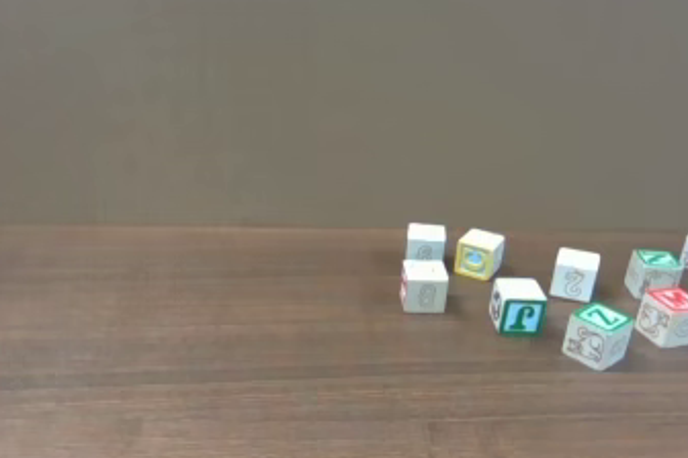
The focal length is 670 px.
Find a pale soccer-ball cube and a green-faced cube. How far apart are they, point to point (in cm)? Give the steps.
Pale soccer-ball cube: at (424, 279), depth ≈ 47.6 cm
Green-faced cube: at (514, 291), depth ≈ 46.1 cm
Difference across the image ≈ 6.1 cm
Depth difference = 47.6 − 46.1 = 1.5 cm
Total distance = √(difference across the image² + depth difference²) = √(6.1² + 1.5²) = 6.3 cm
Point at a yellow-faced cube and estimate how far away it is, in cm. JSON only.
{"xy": [478, 256], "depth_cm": 53.1}
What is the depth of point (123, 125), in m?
0.578
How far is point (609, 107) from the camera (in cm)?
57.9
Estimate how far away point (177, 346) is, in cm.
44.2
